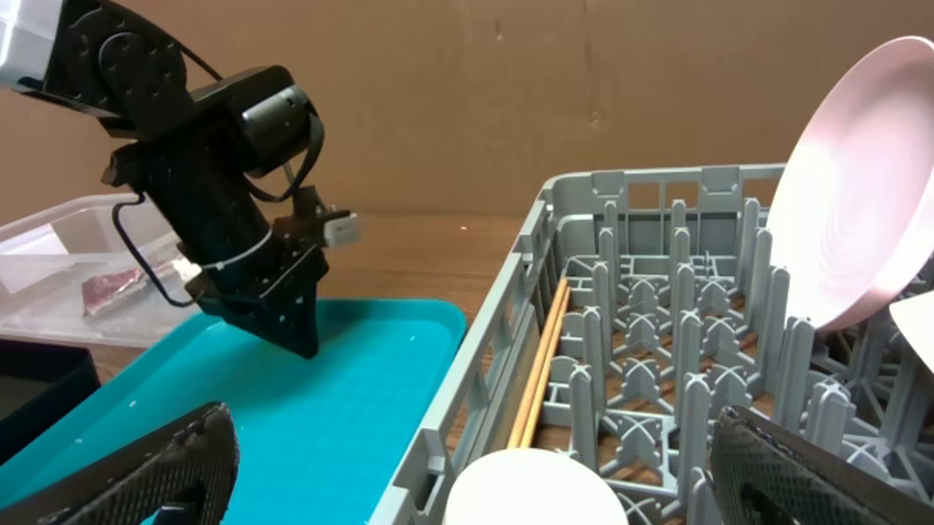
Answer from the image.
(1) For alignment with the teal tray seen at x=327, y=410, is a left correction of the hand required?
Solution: Yes
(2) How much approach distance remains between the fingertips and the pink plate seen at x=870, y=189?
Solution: 22 cm along the approach axis.
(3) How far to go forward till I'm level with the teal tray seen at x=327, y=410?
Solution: Roughly 22 cm ahead of the tips.
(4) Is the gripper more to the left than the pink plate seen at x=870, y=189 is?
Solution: Yes
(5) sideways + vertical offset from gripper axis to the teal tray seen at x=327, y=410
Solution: It's 11 cm left and 20 cm down.
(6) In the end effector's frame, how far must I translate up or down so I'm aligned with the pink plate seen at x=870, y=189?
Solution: The gripper should go 2 cm down.
